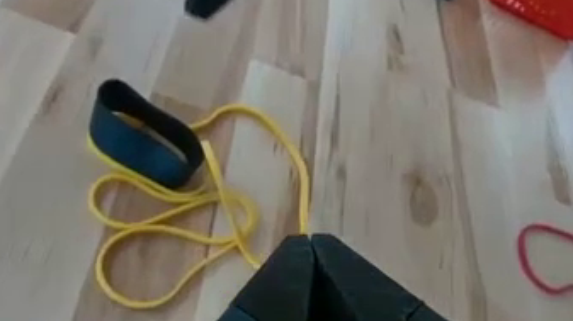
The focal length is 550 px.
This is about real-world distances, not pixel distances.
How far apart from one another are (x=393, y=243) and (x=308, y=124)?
0.08 m

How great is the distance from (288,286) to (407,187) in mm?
231

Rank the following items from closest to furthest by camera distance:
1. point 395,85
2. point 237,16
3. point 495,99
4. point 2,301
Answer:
1. point 2,301
2. point 237,16
3. point 395,85
4. point 495,99

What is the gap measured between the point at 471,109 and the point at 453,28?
8.3cm

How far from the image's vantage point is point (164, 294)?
21.3 cm

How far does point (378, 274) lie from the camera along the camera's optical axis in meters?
0.09

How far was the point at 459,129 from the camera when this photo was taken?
0.35 metres

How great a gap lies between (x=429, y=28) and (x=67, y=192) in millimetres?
287

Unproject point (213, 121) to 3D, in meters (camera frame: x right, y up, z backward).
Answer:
(-0.036, 0.019, -0.273)

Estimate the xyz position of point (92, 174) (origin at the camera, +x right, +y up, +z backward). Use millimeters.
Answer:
(-82, -6, -229)

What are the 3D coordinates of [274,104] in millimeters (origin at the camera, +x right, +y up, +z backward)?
(-7, 30, -297)

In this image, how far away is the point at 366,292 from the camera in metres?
0.08

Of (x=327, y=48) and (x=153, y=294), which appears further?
(x=327, y=48)

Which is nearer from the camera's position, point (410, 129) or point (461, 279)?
point (461, 279)

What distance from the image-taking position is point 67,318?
0.636ft

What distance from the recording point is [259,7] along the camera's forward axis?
33.8 cm

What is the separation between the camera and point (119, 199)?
228mm

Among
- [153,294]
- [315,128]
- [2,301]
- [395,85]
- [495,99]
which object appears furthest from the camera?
[495,99]

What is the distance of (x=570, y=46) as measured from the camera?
0.48 metres

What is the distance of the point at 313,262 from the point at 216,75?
21.4 cm

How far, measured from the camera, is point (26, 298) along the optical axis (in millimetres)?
192

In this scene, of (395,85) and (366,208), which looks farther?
(395,85)

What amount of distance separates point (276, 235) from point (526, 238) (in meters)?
0.16
